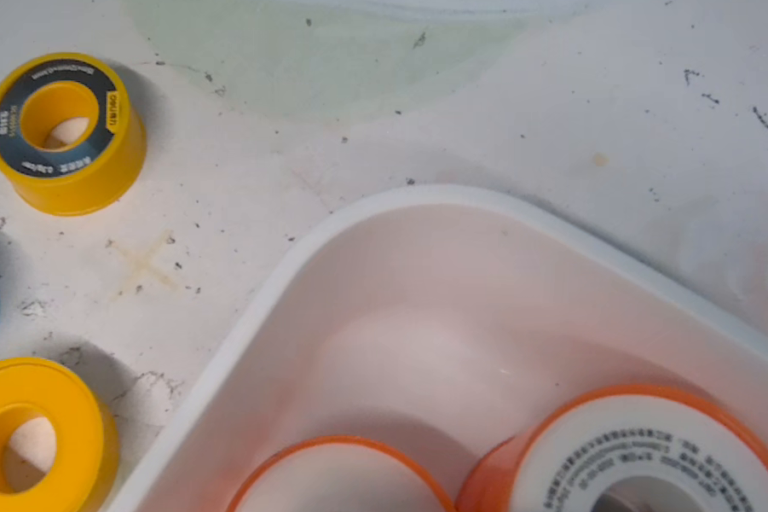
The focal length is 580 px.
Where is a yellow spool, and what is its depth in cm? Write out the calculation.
Pixel: (71, 176)
Edges: (28, 63), (100, 208)
Apparent span = √((100 - 28)² + (208 - 63)²) = 162 px
True span ≈ 5.9 cm
Depth = focal length · true span / apparent span = 580 · 5.9 / 162 = 21.1 cm
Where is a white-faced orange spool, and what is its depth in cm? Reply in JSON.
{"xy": [571, 491], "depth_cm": 13.9}
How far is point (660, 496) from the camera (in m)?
0.147
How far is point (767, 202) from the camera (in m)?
0.218
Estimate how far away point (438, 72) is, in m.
0.237
